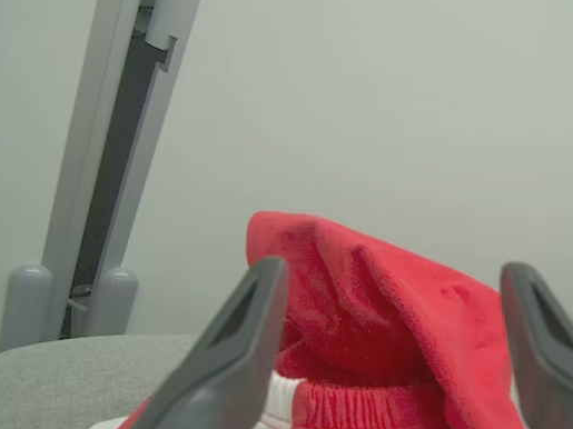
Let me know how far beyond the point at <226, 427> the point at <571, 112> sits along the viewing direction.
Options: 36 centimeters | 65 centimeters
65 centimeters
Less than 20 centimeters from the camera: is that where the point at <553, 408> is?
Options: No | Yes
Yes
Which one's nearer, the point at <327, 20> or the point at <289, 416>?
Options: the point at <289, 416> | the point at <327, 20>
the point at <289, 416>
